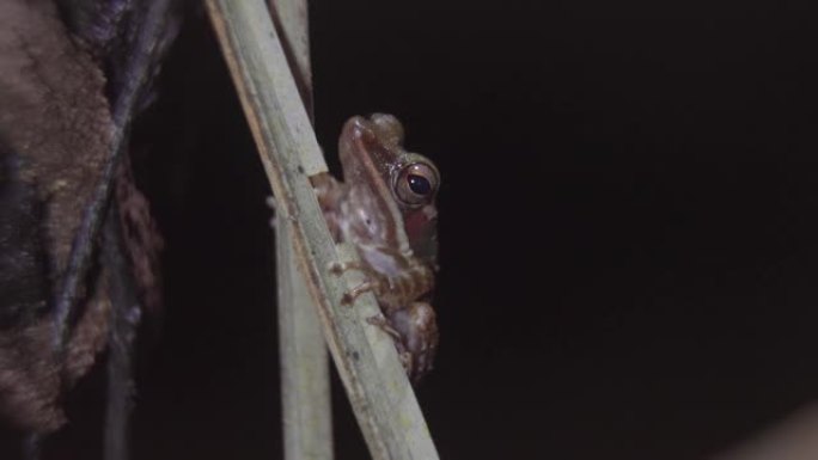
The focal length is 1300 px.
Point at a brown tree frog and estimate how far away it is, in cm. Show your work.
Position in the image: (388, 231)
Opposite edges: (364, 118), (419, 376)
Size in pixels = sqrt((419 - 364)^2 + (376 - 118)^2) = 264 px
True size ≈ 3.6 cm
Depth = focal length * true size / size in pixels = 1300 * 3.6 / 264 = 17.7 cm
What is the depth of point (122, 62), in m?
0.158
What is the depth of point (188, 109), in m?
0.203
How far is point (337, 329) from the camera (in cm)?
13.7
